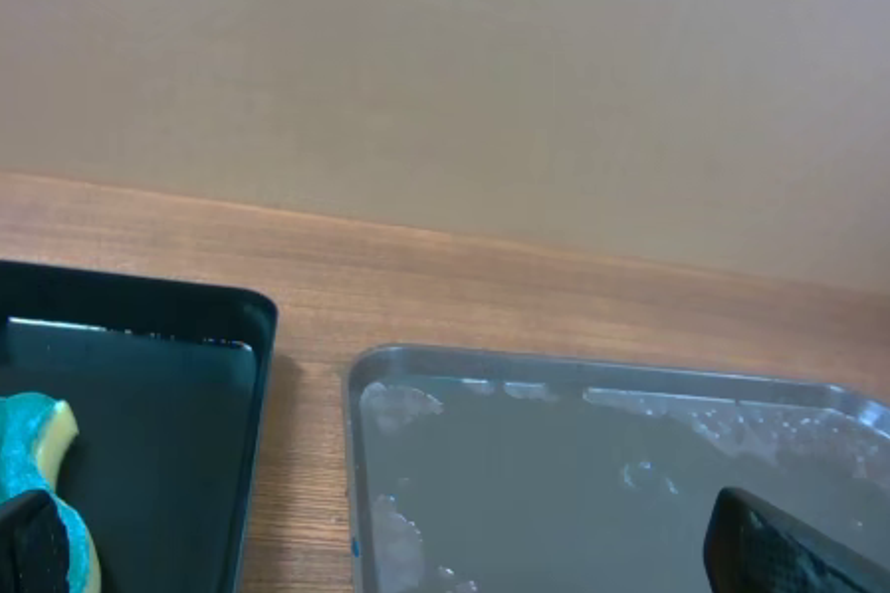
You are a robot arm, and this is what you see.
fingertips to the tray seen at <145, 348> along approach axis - 26.8 centimetres.
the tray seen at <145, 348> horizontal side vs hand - Left.
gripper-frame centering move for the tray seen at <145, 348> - Left by 14.8 centimetres; down by 12.8 centimetres.
